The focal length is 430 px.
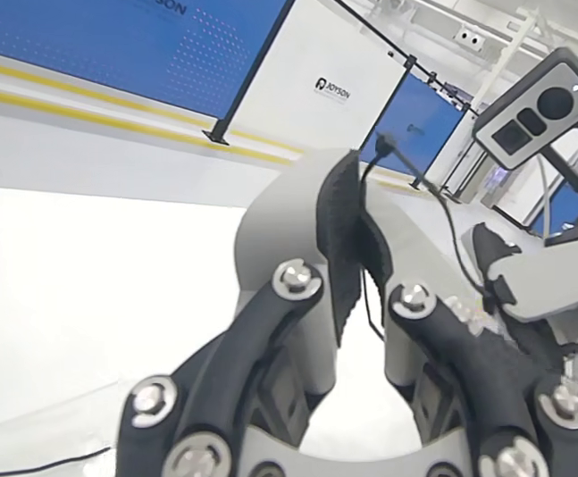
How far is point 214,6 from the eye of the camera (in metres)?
2.05

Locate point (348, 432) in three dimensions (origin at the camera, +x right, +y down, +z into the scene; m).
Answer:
(0.051, 0.164, 0.378)

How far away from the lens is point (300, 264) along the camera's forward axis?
0.308ft

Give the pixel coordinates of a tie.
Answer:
(452, 218)

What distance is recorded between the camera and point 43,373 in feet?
0.97

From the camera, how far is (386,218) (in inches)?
4.53

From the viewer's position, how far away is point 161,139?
7.601ft

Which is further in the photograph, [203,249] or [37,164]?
[37,164]

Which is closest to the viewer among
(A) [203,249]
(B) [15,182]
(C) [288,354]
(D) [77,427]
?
(C) [288,354]

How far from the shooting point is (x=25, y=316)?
1.062 ft

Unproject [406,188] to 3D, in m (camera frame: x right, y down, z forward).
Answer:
(1.141, -0.476, 4.062)

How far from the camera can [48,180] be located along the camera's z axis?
155.2cm

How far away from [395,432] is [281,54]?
243.7 centimetres

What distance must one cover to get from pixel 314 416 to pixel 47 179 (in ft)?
4.88

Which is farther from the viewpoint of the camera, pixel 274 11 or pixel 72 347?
pixel 274 11

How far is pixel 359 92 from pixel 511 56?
3032mm

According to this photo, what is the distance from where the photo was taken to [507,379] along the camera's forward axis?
0.232 feet

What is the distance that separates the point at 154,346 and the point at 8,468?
12.4 centimetres
